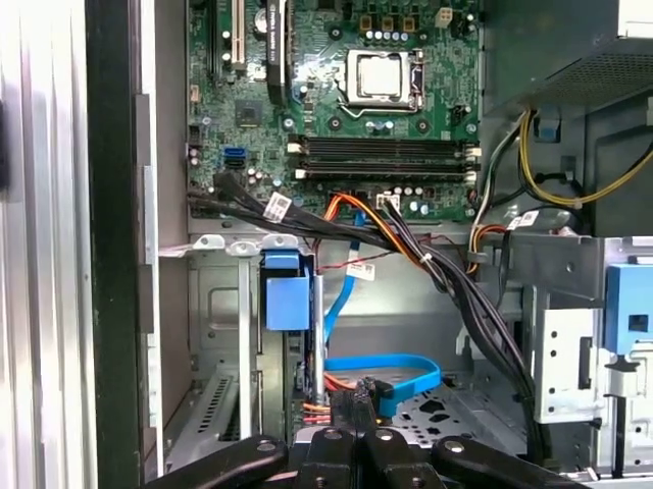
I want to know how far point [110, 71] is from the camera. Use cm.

approx. 17.1 cm

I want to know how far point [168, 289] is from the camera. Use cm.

approx. 28.6 cm

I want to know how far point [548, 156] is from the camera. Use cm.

approx. 36.6 cm

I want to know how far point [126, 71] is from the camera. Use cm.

approx. 17.1 cm

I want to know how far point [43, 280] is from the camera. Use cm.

approx. 33.9 cm

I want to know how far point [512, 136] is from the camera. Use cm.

approx. 34.1 cm

